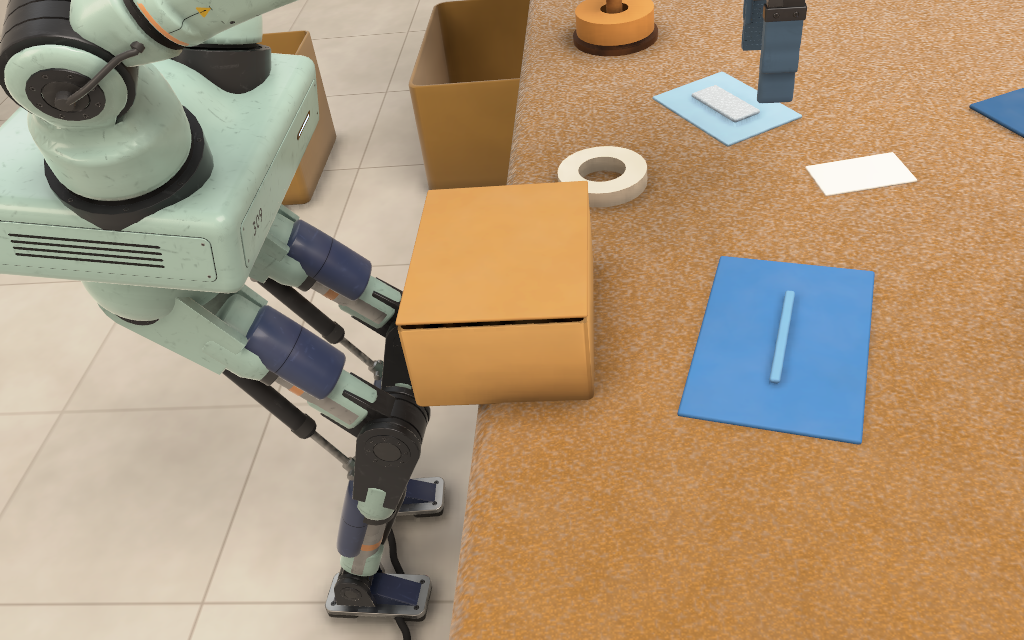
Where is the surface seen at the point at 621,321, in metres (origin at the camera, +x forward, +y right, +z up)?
(0.783, 0.092, -0.001)

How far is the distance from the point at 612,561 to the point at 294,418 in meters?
0.70

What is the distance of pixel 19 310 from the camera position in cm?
220.0

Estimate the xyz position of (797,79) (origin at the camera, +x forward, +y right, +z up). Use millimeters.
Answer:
(1074, 328, 277)

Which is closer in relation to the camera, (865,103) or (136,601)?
(865,103)

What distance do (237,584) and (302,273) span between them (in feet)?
1.95

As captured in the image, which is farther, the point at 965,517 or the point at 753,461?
the point at 753,461

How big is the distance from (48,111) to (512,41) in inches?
78.13

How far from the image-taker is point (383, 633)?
56.46 inches

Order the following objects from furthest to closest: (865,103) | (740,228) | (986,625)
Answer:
1. (865,103)
2. (740,228)
3. (986,625)

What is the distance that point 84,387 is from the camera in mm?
1959

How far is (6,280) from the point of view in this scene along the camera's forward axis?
2.30 meters

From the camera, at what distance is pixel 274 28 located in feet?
11.09

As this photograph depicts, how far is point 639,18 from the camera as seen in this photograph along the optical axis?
1156mm

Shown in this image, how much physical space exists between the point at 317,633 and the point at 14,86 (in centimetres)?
96.2

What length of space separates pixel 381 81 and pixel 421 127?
754 millimetres

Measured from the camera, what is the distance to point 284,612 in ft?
4.86

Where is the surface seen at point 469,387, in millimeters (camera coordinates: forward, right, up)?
(717, -33, -52)

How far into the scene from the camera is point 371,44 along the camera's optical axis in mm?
3172

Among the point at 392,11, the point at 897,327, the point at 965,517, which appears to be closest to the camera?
the point at 965,517

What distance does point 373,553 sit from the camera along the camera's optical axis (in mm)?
1369

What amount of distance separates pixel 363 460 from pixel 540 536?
2.008ft

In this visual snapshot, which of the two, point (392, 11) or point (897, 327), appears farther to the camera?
point (392, 11)
